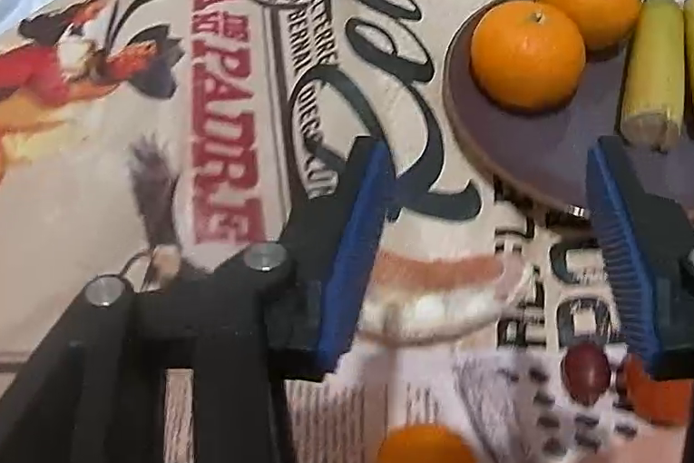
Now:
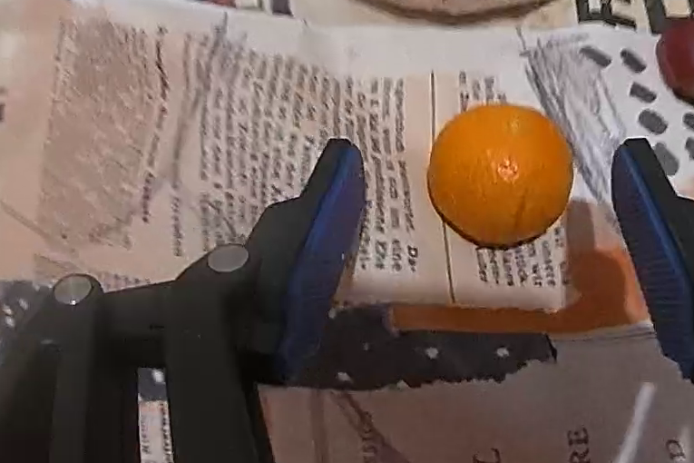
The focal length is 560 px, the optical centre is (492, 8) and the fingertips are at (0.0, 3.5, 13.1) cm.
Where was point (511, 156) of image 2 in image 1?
[434, 455]
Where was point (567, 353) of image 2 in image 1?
out of view
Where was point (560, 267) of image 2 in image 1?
out of view
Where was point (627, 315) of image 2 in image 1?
out of view
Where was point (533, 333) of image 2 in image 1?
out of view
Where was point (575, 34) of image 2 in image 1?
[494, 356]
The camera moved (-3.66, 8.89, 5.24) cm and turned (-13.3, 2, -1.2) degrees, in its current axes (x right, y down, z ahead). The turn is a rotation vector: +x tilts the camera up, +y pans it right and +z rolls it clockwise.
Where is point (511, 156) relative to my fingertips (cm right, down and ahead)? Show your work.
In image 1: (434, 455)
Lens distortion: too large to triangulate
Depth by eye ~ 13.0 cm
Right of the camera = (x - centre x) * depth / focal length = (511 - 492) * 13.0 / 560 = 0.4 cm
Down from the camera = (y - centre y) * depth / focal length = (156 - 8) * 13.0 / 560 = 3.4 cm
From the fingertips = (right, down, depth) - fingertips = (0.4, 3.4, 13.0) - (0.0, 3.5, 13.1) = (0.4, -0.1, -0.1) cm
Between the fingers? yes
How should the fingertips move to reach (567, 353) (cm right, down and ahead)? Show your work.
In image 1: out of view, so can't triangulate
Depth by eye ~ 11.5 cm
Right of the camera ~ 1.8 cm
Down from the camera ~ 8.3 cm
From the fingertips = (right, down, depth) - fingertips = (1.8, 8.3, 11.5) - (0.0, 3.5, 13.1) = (1.8, 4.8, -1.6) cm
Between the fingers? no
